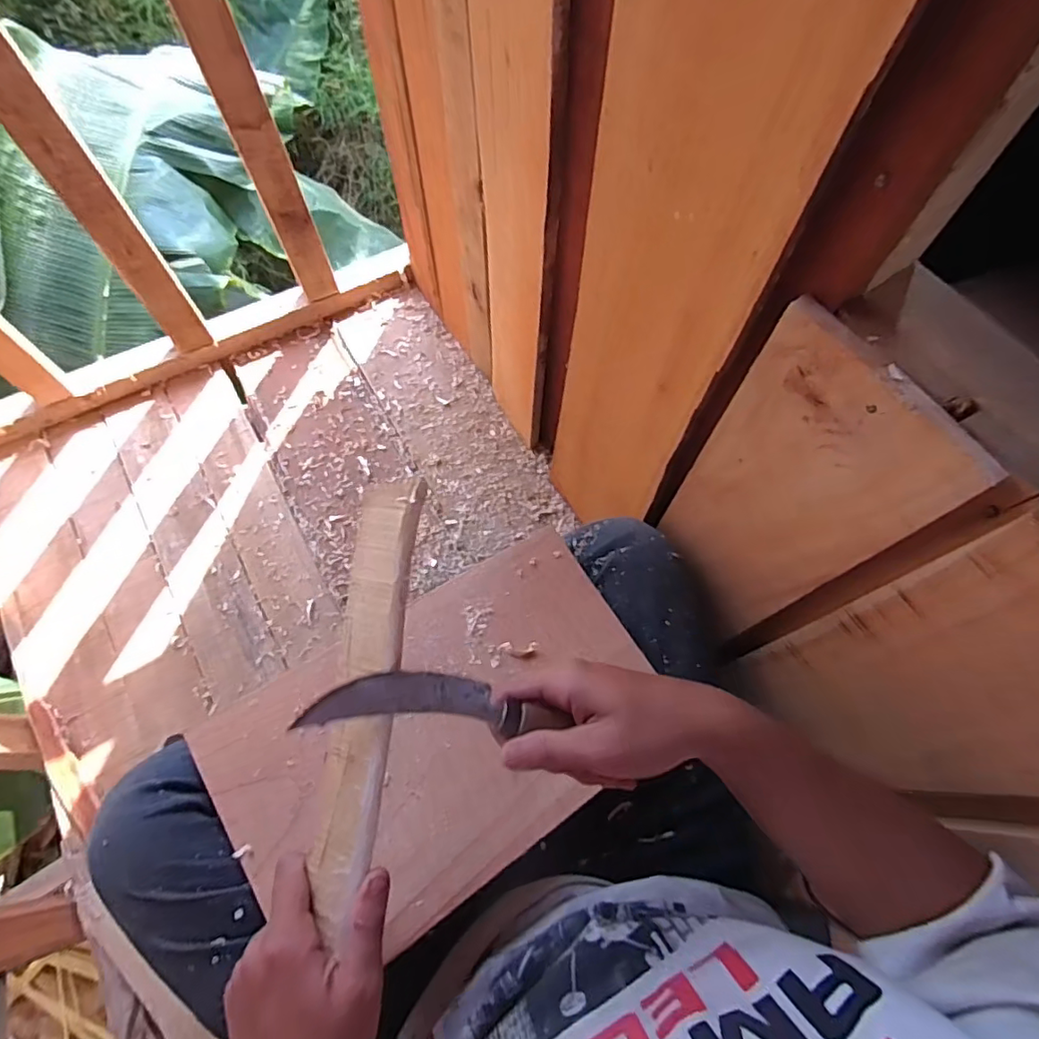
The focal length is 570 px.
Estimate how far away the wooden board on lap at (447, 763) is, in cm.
43.9
